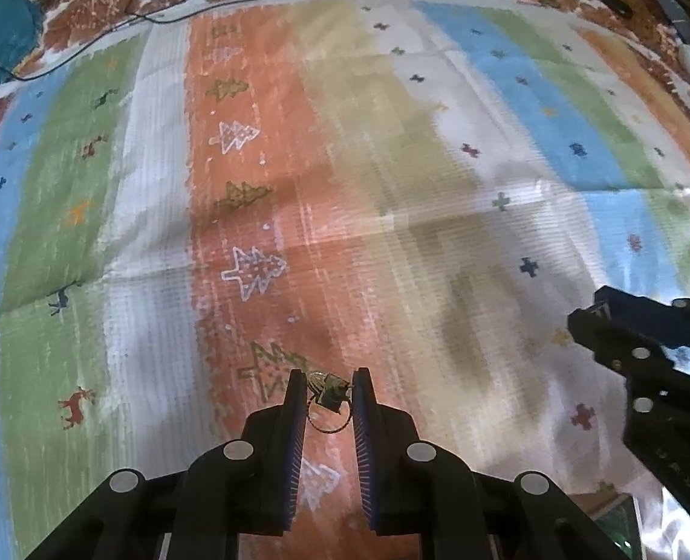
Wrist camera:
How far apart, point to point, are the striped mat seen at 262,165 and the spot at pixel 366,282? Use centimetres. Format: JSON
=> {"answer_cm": 12.5}
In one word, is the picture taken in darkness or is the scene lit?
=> Lit
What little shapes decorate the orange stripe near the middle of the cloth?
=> Outlined fir trees
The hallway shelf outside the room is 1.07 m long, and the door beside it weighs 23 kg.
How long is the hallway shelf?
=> 1.07 m
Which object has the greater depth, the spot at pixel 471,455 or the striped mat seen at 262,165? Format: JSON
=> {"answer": "striped mat seen at 262,165"}
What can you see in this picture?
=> A striped cloth, black gripper jaws holding a small ring-like object, another black mechanical part at the right, and a dark cable at the top left.
